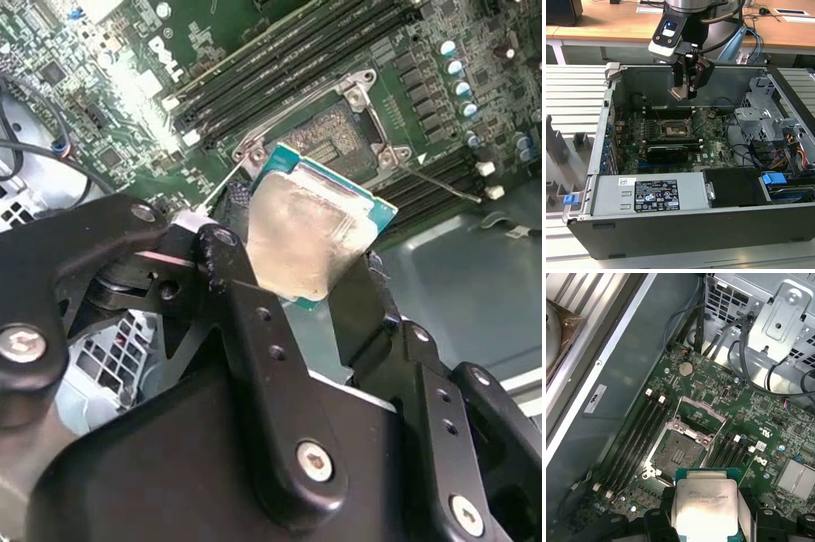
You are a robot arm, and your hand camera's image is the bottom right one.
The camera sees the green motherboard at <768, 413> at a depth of 0.308 meters.
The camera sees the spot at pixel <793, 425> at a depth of 0.303 meters.
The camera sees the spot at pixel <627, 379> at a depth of 0.262 meters.
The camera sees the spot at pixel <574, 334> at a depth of 0.353 meters.
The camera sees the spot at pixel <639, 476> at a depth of 0.314 meters.
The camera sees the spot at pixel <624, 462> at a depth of 0.319 meters.
